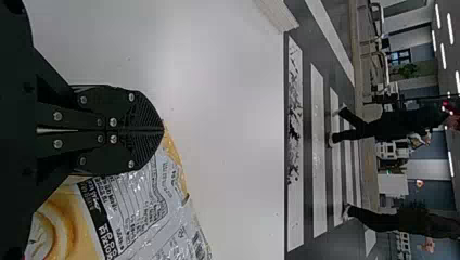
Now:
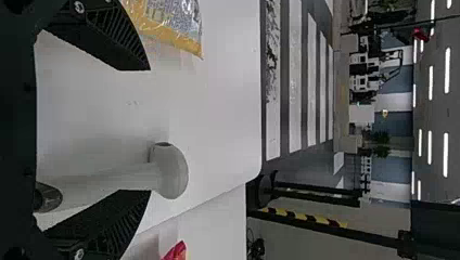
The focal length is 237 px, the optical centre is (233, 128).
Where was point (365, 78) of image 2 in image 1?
[392, 145]
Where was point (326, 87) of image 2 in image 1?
[351, 157]
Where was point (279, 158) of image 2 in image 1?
[302, 246]
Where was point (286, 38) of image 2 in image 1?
[309, 114]
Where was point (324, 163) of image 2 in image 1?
[354, 246]
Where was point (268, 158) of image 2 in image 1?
[290, 249]
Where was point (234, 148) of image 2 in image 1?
out of view
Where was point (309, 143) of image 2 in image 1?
[336, 223]
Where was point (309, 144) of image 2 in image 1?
[336, 224]
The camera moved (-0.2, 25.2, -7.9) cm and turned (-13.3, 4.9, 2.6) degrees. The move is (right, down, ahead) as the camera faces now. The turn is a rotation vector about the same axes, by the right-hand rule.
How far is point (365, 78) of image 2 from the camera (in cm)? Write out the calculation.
In image 1: (392, 145)
Lens distortion: small
Corrected for the turn = (392, 145) rotated by (13.3, -4.9, -2.6) degrees = (365, 84)
Shift in y = 84 - 78 = 6 px, too small to triangulate
Depth ≈ 804.9 cm
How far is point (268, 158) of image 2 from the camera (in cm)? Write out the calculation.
In image 1: (290, 249)
Lens distortion: small
Corrected for the turn = (290, 249) rotated by (13.3, -4.9, -2.6) degrees = (269, 183)
Shift in y = 183 - 158 = 25 px
Pixels from centre = 183 - 128 = 55 px
Depth = (focal length * move down - pixels from centre * move ahead) / shift = (237 * 25.2 - 55 * (-7.9)) / 25 = (5972.4 - (-434.5)) / 25 = 6406.9 / 25 = 256.3 cm
